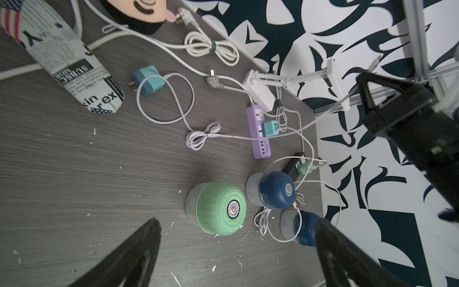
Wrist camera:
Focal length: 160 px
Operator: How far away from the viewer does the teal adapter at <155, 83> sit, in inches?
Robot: 12.1 in.
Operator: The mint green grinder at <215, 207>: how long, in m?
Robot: 0.120 m.
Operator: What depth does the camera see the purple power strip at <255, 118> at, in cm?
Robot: 49.5 cm.
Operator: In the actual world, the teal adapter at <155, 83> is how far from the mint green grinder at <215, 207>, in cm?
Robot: 24.3 cm.
